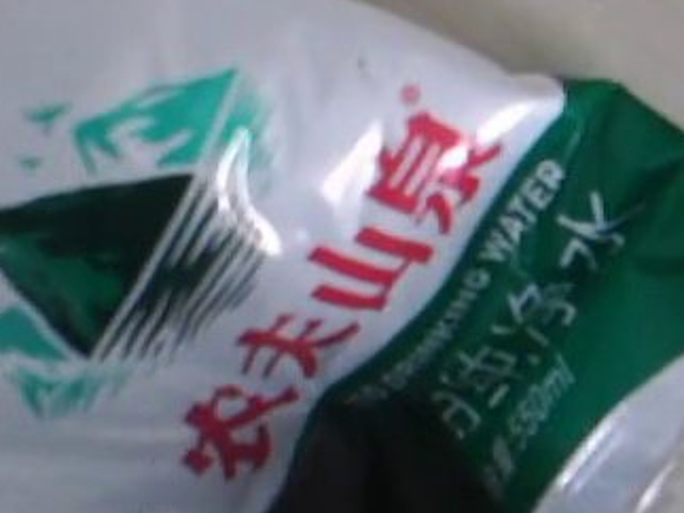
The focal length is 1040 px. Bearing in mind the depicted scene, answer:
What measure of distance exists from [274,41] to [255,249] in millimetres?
19

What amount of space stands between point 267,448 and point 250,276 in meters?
0.019

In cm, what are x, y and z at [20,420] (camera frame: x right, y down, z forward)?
(-3.1, 1.6, 10.4)

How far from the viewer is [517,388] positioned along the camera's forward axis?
0.103 meters

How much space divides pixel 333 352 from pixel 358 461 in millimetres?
11

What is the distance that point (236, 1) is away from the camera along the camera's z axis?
0.091 m

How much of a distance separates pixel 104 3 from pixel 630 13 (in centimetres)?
4.6

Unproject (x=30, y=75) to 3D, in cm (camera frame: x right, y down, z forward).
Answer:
(-2.7, -1.6, 9.3)

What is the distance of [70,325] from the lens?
0.328 ft

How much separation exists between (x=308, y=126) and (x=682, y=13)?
0.035 meters

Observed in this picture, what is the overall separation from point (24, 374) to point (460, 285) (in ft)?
0.140

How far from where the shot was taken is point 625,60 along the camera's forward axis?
9.3 cm

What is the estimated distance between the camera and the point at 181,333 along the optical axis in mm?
101

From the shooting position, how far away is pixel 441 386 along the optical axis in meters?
0.106

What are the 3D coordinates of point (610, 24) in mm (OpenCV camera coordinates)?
(24, -21, 92)

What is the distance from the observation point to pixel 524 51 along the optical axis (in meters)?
0.094

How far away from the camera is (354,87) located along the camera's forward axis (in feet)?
0.307

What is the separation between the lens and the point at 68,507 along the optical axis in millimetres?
107
